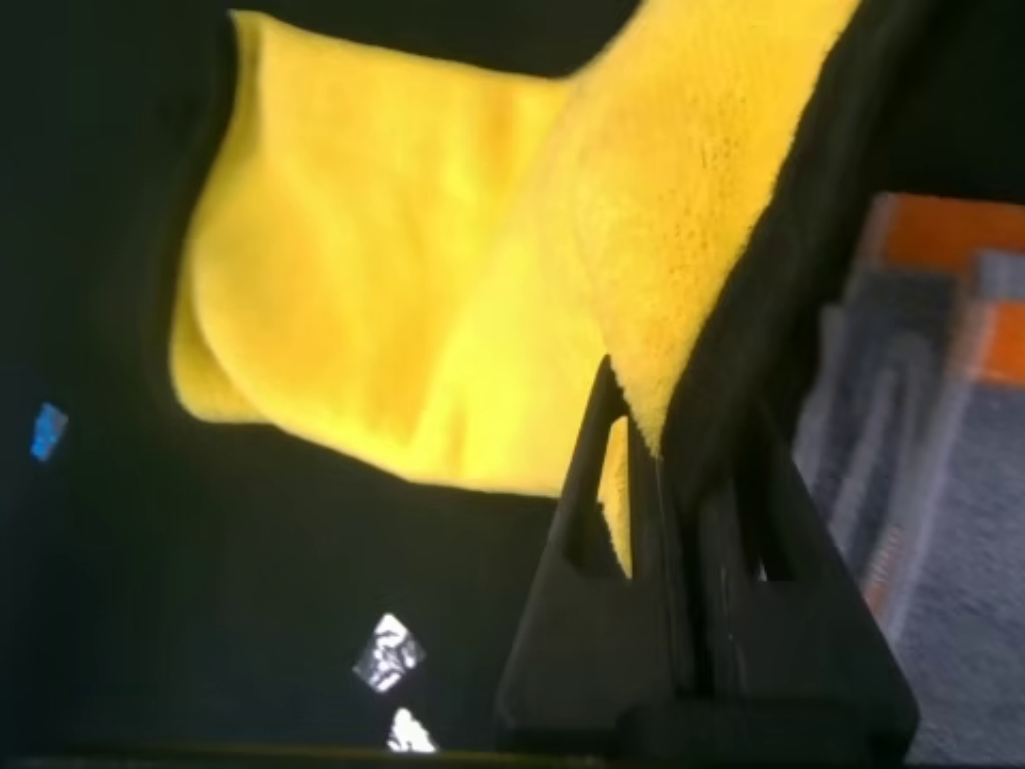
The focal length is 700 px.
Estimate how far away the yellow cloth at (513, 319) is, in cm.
24.3
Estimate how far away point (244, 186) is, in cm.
27.0
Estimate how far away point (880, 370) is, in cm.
19.5
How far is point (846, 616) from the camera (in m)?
0.078
